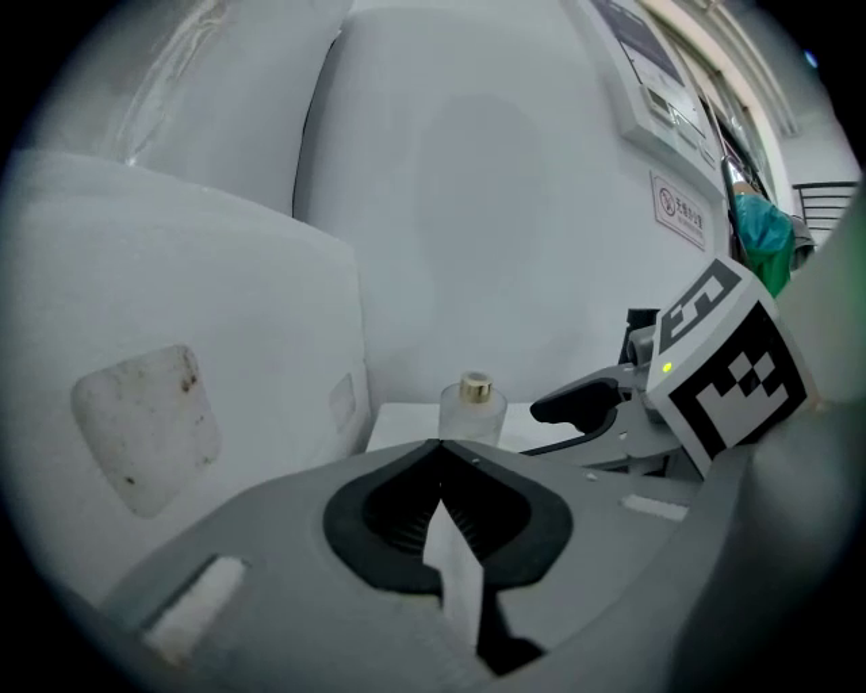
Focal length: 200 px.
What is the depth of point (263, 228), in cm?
9.3
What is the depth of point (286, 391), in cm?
12.2
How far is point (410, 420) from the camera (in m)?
0.251
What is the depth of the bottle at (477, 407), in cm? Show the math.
Actual size ≈ 6.2 cm
Endpoints: (441, 403), (505, 411)
Size in the image = √((505 - 441)² + (411 - 403)²) = 64 px
Distance from the camera = focal length × actual size / size in the image = 200 × 6.2 / 64 = 19.4 cm
